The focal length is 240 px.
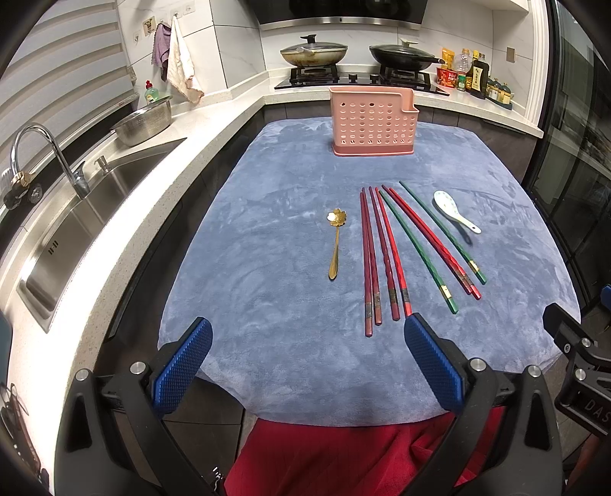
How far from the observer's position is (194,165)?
0.431 metres

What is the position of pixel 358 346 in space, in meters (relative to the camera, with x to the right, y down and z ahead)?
(0.057, 0.106, 0.232)

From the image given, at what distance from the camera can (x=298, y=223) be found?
1.171 ft

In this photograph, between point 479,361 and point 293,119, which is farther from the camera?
point 293,119

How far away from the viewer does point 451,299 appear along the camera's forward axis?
0.242 meters

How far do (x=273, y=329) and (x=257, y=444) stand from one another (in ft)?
0.484

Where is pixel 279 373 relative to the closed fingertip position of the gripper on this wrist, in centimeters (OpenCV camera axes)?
(-2.8, 9.9, 9.3)

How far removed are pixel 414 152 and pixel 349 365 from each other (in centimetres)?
47.0

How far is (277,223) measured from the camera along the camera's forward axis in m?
0.362

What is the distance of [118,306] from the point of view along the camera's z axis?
253 mm

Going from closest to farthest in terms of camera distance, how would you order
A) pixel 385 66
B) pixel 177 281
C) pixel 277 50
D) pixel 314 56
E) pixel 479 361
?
1. pixel 479 361
2. pixel 177 281
3. pixel 314 56
4. pixel 385 66
5. pixel 277 50

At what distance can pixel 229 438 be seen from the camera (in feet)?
1.856

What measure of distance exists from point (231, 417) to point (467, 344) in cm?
73.2

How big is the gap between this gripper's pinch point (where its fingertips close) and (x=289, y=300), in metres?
0.150

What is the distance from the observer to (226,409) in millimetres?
571

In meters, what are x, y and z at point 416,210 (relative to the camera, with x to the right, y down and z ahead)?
(0.180, -0.060, 0.350)

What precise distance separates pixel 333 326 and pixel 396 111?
41.1 centimetres

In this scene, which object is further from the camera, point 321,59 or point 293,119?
point 321,59

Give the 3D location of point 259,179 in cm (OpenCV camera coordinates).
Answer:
(-9.2, -13.5, 44.8)

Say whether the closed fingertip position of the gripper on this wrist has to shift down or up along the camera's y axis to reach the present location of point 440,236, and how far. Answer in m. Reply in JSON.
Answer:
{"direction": "up", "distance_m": 0.051}

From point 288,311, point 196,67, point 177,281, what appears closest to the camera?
point 288,311

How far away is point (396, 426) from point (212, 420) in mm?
583

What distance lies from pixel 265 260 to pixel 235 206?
0.470 ft

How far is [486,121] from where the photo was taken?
0.665 metres

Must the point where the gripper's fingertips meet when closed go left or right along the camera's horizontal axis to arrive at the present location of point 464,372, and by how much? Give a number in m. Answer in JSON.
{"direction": "right", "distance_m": 0.056}

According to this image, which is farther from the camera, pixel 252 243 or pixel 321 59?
pixel 321 59

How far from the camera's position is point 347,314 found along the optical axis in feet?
0.844
